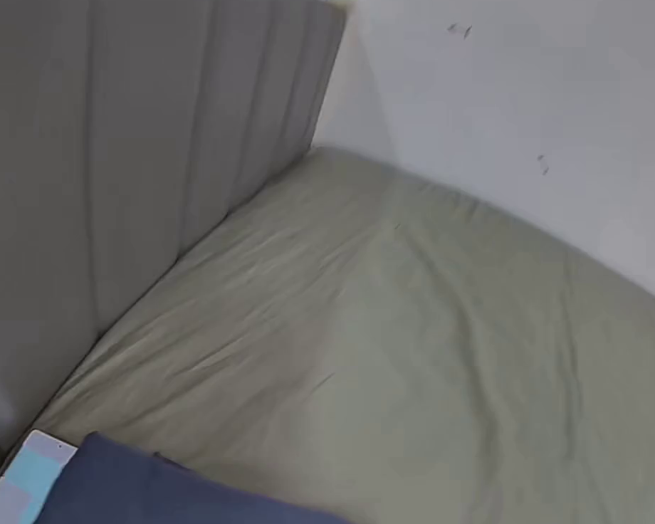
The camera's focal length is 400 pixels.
whats closer to the camera the spot at 30,371 or the spot at 282,137 the spot at 30,371
Which lies at the greater depth: the spot at 465,402 or the spot at 126,202? the spot at 465,402
Which has the larger distance to the camera, the spot at 58,92 or the spot at 480,139? the spot at 480,139
What depth would a depth sensor at the camera report for the spot at 327,53 (cm)? 81.2 centimeters
Tell me the distance between the spot at 327,53 and the spot at 480,139. In cm, please. 43.4 centimeters
what is distance between the spot at 58,92 and the spot at 30,371
In cm, please. 21.1 centimeters
what is distance between the spot at 465,402 and the spot at 282,137
In cm, please. 55.6 centimeters
